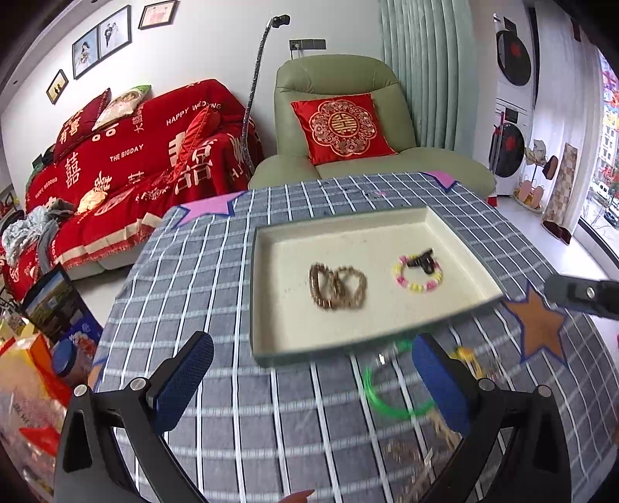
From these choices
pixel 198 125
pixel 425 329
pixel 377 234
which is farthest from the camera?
pixel 198 125

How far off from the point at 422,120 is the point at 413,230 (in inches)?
46.14

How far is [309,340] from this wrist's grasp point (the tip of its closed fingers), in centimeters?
11.4

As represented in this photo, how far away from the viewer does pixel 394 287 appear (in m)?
0.277

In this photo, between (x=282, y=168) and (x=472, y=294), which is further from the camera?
(x=282, y=168)

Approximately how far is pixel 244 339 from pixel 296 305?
0.071 meters

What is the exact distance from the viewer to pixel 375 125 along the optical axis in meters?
0.980

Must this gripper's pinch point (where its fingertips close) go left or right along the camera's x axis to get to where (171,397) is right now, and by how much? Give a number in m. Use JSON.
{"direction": "left", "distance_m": 0.050}

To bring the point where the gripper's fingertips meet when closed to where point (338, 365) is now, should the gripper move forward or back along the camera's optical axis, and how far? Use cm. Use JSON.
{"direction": "forward", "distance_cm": 8.3}

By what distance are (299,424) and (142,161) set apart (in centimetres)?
168.9

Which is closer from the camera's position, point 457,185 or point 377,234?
point 377,234

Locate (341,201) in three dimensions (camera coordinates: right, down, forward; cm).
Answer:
(5.6, -12.5, 45.5)

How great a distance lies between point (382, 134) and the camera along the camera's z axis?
100.5 cm

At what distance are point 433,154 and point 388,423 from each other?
1111 millimetres

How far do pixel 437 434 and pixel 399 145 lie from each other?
128.2 centimetres

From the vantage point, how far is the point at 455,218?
393mm

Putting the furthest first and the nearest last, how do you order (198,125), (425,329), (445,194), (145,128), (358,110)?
1. (145,128)
2. (358,110)
3. (198,125)
4. (445,194)
5. (425,329)

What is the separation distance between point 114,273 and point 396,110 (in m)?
1.938

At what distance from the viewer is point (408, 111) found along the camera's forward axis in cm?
113.2

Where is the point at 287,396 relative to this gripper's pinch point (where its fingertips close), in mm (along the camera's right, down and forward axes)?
(-23, 85, 64)

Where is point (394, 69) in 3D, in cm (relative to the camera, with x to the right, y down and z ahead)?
(54.5, -129.4, 111.1)

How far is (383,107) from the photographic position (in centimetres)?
103.5

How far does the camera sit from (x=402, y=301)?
26.1cm

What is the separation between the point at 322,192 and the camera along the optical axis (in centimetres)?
49.0

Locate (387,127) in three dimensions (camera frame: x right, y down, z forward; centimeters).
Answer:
(39.4, -71.4, 105.4)

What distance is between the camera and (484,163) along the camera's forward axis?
1.089 metres

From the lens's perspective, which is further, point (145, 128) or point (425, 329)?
point (145, 128)
